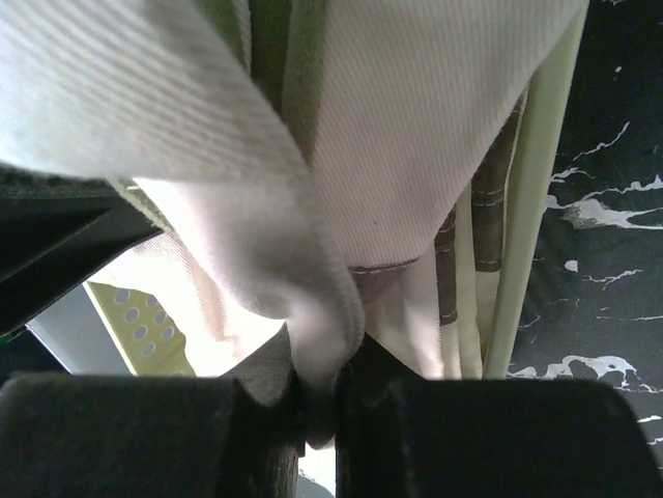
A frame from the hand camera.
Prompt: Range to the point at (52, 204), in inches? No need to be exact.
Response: Around 4 inches.

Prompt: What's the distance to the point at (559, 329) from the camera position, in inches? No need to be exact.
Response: Around 7 inches.

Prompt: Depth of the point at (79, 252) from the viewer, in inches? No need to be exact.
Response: Around 5 inches.

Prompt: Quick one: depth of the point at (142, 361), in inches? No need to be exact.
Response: Around 10 inches.

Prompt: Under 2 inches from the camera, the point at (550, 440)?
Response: Yep.

